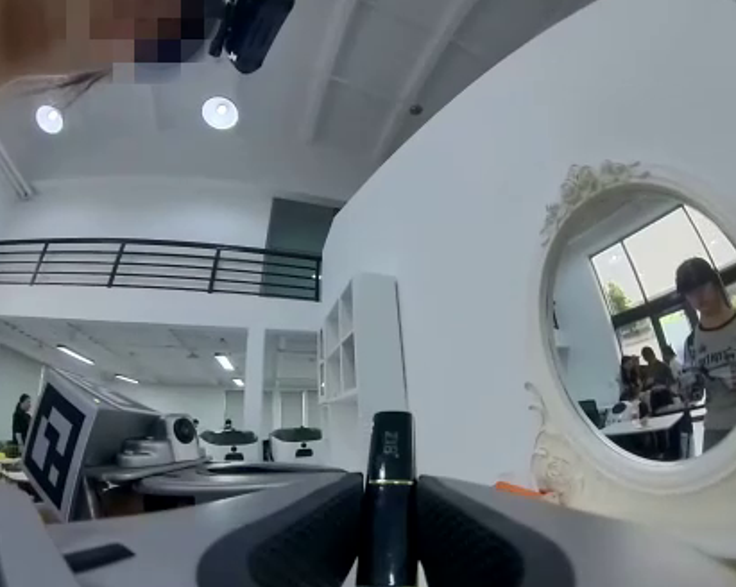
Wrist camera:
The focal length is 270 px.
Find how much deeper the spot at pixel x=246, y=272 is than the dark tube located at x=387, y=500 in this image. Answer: 4.00 metres
